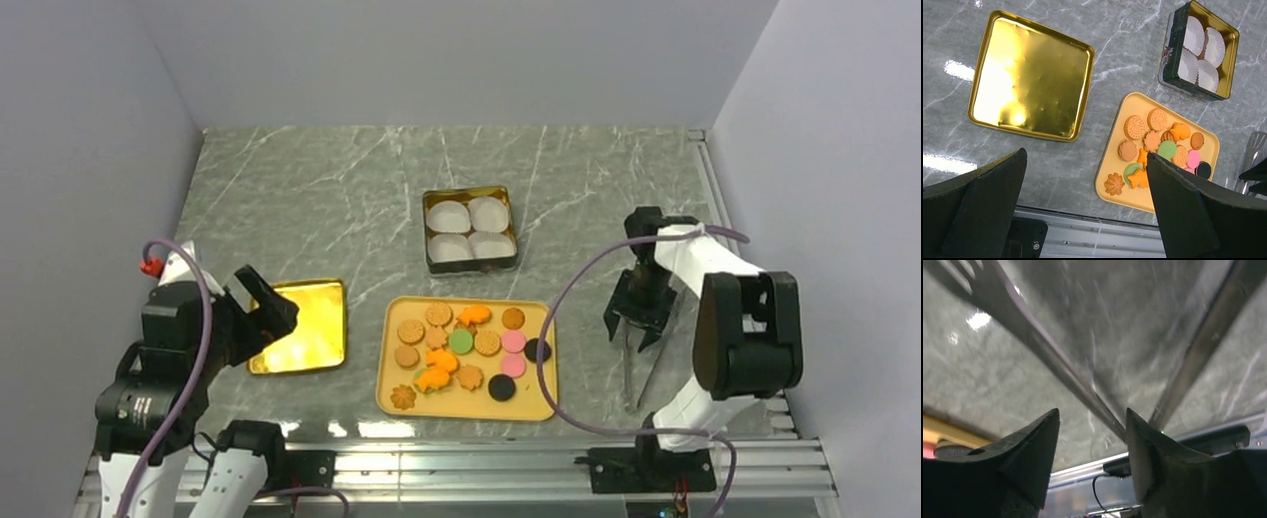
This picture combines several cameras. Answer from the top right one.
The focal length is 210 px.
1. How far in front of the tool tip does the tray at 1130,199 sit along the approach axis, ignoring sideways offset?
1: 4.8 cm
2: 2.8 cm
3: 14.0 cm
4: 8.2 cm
4
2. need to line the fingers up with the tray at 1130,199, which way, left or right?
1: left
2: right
2
